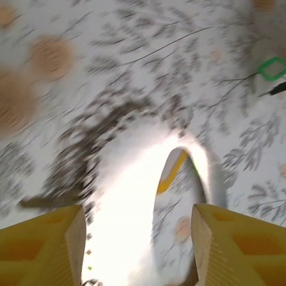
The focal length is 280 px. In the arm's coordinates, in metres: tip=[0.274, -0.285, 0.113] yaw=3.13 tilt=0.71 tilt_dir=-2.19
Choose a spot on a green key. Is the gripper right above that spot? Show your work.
Green key: at (272, 69)
Spot straight below the gripper: (72, 183)
Gap right in the picture ≈ 0.198 m
Gap up in the picture ≈ 0.097 m
Picture right, in the arm's axes = (cos(yaw), sin(yaw)) = (cos(3.13), sin(3.13)) = (-1.000, 0.012)
Picture up, in the arm's axes = (-sin(yaw), cos(yaw)) = (-0.012, -1.000)
Move = gap right · picture right + gap up · picture up = 0.198 · (-1.000, 0.012) + 0.097 · (-0.012, -1.000) = (-0.199, -0.095) m
Goal = tip + move = (0.274, -0.285) + (-0.199, -0.095) = (0.075, -0.380) m
Distance to move = √((-0.199)² + (-0.095)²) = 0.221 m
Lined up (within 0.02 m)? 0.221 ≥ 0.02, so no
